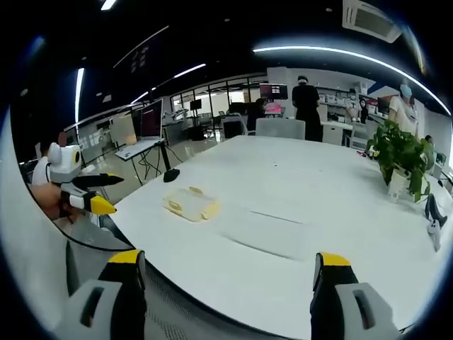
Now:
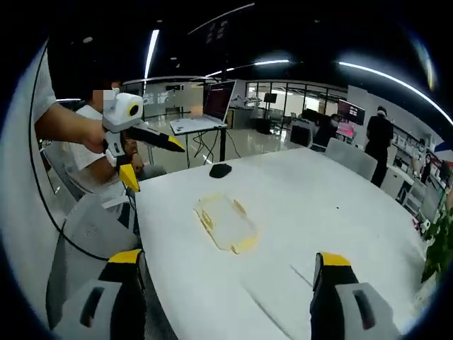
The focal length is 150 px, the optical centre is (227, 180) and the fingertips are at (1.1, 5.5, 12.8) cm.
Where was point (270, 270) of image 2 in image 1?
[237, 219]
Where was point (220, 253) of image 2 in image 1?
[193, 224]
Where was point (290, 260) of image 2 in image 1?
[249, 207]
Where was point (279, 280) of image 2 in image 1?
[246, 222]
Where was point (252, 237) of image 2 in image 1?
[212, 203]
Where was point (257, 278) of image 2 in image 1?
[229, 227]
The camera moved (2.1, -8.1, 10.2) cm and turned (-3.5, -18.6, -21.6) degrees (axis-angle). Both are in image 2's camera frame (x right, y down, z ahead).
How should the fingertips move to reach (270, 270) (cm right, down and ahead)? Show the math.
In image 1: (237, 219)
Lens distortion: too large to triangulate
Depth ≈ 25.6 cm
Right of the camera ≈ 8.8 cm
Down from the camera ≈ 18.4 cm
Offset = (right, down, depth) − fingertips = (8.8, 18.4, 25.6) − (1.1, 5.5, 12.8) = (7.7, 12.9, 12.8) cm
Would the fingertips close on that exact spot? no
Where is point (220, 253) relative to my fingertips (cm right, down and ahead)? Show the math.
In image 1: (193, 224)
Lens distortion: too large to triangulate
Depth ≈ 29.2 cm
Right of the camera ≈ -1.5 cm
Down from the camera ≈ 15.6 cm
Offset = (right, down, depth) − fingertips = (-1.5, 15.6, 29.2) − (1.1, 5.5, 12.8) = (-2.6, 10.1, 16.4) cm
Would the fingertips close on that exact spot? no
